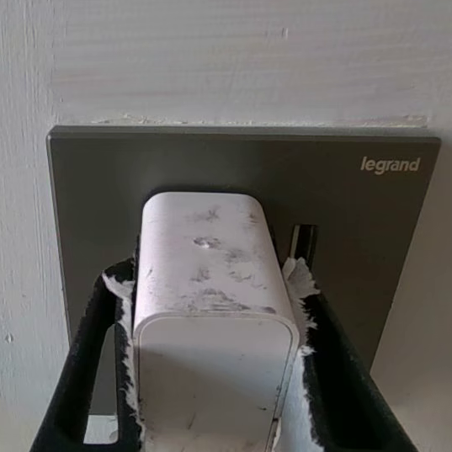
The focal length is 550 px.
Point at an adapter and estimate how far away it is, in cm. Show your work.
Pixel: (215, 365)
Edge pixels: (132, 353), (289, 360)
Apparent size = sqrt((289 - 132)**2 + (360 - 353)**2) = 157 px
Real size ~ 2.9 cm
Distance = focal length * real size / apparent size = 550 * 2.9 / 157 = 10.2 cm
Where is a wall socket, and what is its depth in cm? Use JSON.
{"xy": [373, 212], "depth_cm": 13.9}
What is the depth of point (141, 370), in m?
0.10
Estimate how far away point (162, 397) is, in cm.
10.6
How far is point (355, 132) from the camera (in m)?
0.13
